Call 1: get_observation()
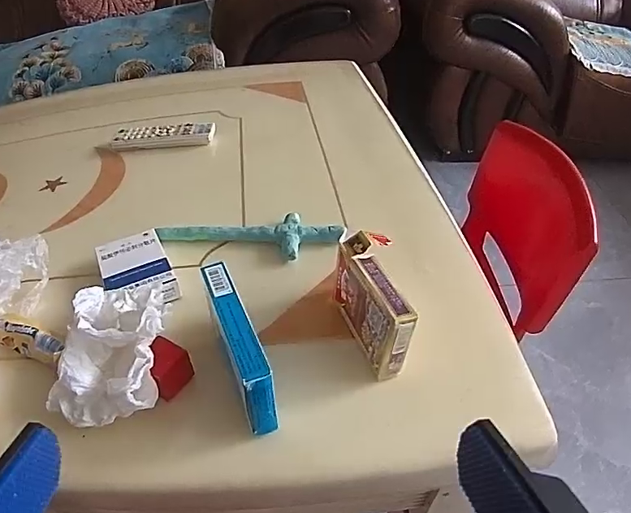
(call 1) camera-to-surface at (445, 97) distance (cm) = 138
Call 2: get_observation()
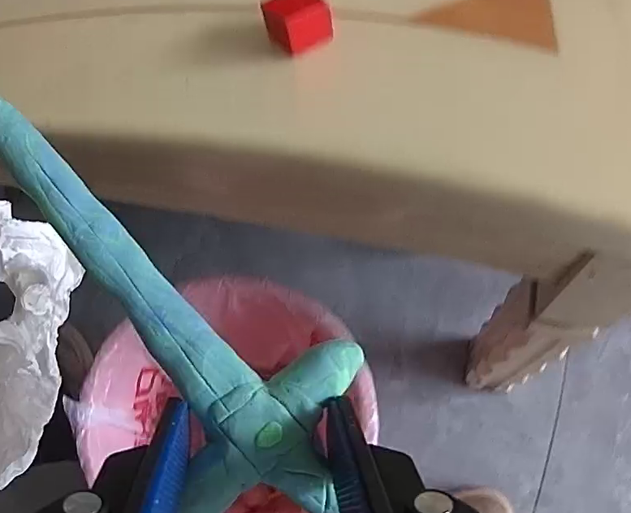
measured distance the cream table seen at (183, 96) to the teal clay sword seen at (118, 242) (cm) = 18
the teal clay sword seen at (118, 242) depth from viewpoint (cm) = 12
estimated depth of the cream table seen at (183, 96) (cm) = 28
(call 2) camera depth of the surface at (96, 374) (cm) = 41
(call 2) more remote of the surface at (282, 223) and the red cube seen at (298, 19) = surface at (282, 223)
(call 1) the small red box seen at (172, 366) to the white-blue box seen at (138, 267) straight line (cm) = 12
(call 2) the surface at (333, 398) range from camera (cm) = 12
